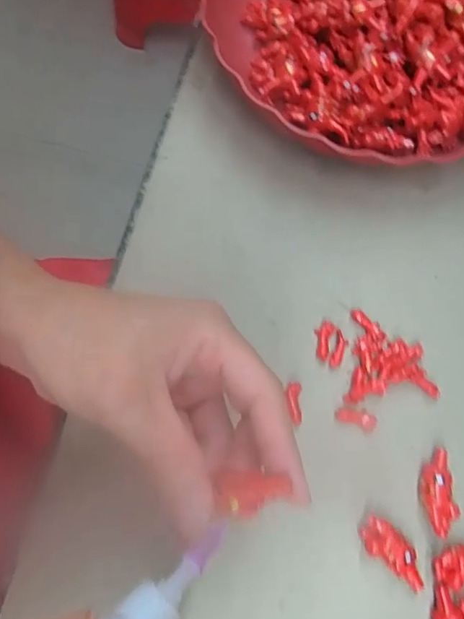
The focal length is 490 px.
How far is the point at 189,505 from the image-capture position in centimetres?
18.7

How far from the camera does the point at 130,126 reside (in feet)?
4.718

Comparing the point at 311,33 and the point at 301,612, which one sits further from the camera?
the point at 311,33

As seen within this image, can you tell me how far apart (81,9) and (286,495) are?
1408 millimetres

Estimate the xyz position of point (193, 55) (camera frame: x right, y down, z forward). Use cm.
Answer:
(-2.8, -18.3, 33.5)

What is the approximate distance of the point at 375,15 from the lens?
0.992 feet

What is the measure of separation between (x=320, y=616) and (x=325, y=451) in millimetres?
78

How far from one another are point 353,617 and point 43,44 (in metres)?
1.566

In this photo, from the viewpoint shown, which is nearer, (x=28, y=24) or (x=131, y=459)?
(x=131, y=459)

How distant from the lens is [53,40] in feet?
4.430

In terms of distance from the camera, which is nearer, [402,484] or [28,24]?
[402,484]

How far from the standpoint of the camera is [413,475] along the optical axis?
293mm

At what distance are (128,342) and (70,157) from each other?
3.709 ft

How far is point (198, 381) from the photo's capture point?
228 mm

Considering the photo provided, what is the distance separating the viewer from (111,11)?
45.82 inches

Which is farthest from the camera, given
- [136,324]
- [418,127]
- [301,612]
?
[418,127]

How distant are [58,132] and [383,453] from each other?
1592 mm

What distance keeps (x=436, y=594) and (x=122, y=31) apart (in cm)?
127.9

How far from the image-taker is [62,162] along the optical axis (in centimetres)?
120.9

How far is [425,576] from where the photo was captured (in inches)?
10.93

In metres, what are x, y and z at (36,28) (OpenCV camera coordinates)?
(-0.566, -0.813, 1.353)

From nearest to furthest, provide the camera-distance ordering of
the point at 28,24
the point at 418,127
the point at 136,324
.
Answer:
the point at 136,324 → the point at 418,127 → the point at 28,24

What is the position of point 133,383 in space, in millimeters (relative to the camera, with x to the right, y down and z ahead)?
(-35, 25, 186)
